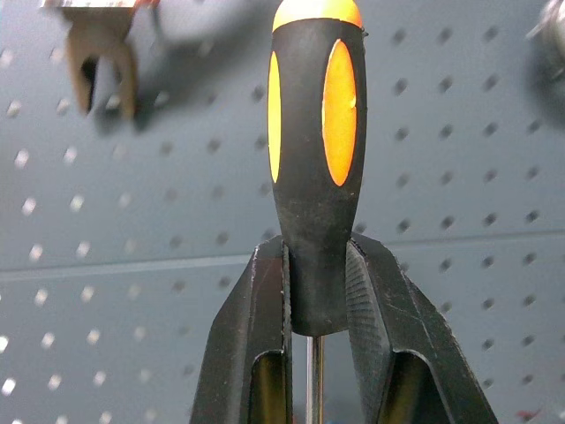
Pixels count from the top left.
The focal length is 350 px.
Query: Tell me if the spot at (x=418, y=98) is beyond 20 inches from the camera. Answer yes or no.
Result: no
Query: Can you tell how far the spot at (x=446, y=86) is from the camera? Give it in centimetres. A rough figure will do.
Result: 19 centimetres
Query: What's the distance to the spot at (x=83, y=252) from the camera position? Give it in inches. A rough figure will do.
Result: 8 inches
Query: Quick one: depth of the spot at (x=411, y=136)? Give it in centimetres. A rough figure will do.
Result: 19 centimetres
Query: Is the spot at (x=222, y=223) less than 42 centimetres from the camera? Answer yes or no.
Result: yes
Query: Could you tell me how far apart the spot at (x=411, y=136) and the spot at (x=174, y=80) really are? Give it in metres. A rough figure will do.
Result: 0.13 metres
